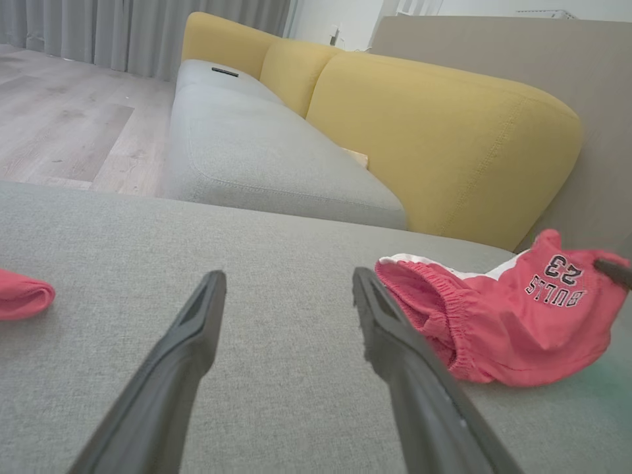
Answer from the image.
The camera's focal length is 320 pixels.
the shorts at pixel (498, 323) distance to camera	27.0 cm
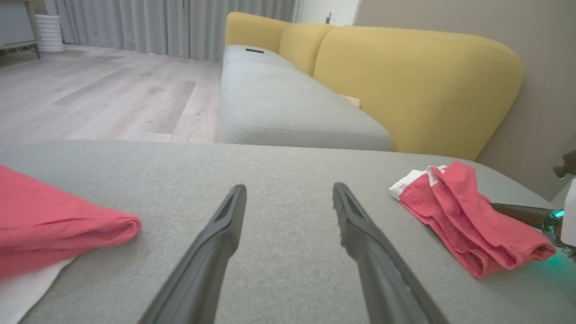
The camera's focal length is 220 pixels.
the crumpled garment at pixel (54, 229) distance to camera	14.9 cm
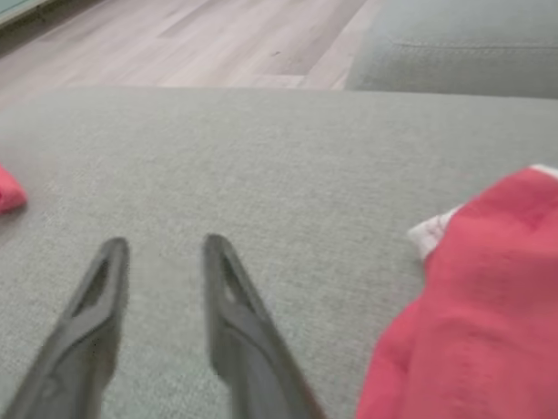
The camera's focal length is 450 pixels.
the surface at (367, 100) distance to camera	36.7 cm
